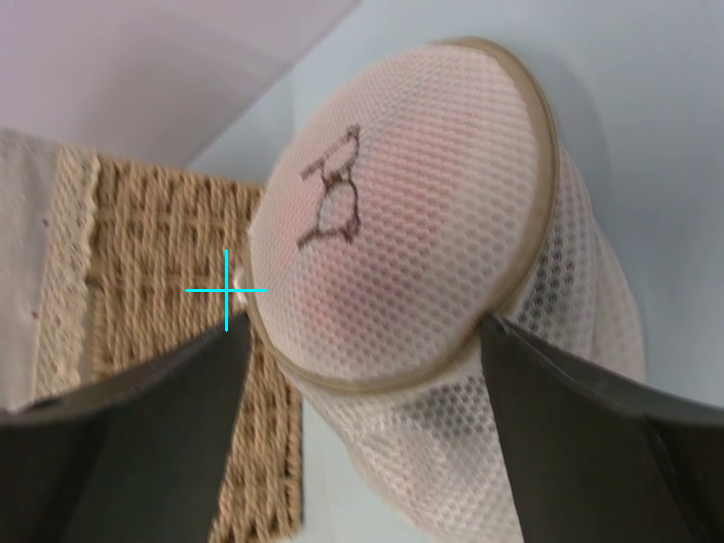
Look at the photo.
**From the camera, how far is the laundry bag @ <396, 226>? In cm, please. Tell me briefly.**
Close to 15.3 cm.

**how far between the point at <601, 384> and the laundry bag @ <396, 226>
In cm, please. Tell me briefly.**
Approximately 8.5 cm.

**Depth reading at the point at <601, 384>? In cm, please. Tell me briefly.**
Somewhere near 8.7 cm.

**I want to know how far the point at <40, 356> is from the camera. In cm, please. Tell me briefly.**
Maybe 21.8 cm.

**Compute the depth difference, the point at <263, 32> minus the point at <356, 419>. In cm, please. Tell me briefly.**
By about 14.9 cm.

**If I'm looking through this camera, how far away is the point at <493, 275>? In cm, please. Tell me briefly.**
Roughly 13.4 cm.

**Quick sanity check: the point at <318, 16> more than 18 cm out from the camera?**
yes

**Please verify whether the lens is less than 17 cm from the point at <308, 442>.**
no

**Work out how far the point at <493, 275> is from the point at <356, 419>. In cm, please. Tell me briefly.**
About 8.2 cm.

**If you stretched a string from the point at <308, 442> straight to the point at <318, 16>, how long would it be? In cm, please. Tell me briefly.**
Best guess: 29.8 cm.

